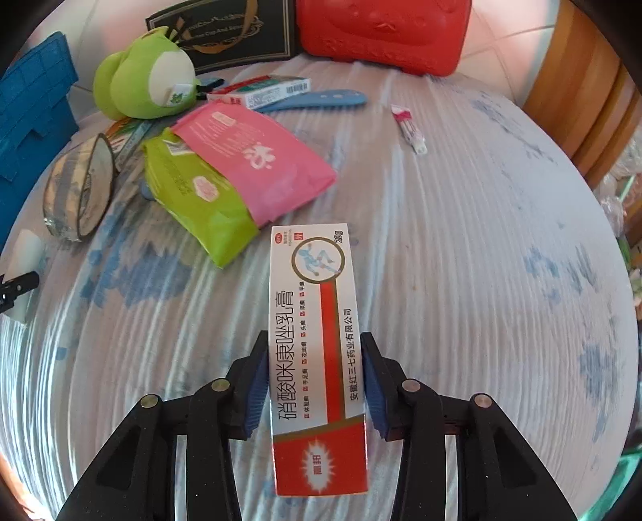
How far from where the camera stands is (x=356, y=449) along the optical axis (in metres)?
0.084

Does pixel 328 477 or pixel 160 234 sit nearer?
pixel 328 477

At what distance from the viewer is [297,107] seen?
0.732ft

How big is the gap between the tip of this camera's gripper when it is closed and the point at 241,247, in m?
0.069

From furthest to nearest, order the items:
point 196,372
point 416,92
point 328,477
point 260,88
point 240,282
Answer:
point 416,92 > point 260,88 > point 240,282 > point 196,372 > point 328,477

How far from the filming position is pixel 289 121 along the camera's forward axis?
0.214 metres

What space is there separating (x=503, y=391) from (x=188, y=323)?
0.199 m

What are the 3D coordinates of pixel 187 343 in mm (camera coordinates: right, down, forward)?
(-74, 40, 124)

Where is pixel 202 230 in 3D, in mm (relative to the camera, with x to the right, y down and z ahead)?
(-63, -24, 125)

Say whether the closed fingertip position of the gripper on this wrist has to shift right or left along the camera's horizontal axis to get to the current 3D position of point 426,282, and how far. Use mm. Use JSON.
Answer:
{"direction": "right", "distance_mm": 66}

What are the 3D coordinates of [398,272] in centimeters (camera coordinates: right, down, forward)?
(4.9, -0.1, 14.4)

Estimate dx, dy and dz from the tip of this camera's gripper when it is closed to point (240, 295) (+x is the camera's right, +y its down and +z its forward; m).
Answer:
(-0.045, -0.024, 0.008)

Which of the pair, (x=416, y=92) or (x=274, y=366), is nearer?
(x=274, y=366)

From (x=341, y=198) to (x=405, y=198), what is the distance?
48 millimetres

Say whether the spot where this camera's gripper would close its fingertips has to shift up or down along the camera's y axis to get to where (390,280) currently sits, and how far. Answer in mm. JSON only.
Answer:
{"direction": "up", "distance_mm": 32}

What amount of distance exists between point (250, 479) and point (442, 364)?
0.405ft

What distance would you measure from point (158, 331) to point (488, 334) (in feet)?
0.675

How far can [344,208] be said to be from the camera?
16.4cm

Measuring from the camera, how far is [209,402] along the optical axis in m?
0.067

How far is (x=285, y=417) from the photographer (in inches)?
3.54

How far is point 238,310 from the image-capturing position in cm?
13.3

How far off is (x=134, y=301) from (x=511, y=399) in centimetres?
25.8

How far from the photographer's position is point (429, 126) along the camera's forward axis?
0.725ft

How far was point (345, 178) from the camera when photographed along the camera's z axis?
0.177 metres

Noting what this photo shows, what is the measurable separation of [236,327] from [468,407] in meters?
0.118

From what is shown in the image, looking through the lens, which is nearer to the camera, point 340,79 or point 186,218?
point 186,218

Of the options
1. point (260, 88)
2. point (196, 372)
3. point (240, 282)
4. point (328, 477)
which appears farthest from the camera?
point (260, 88)
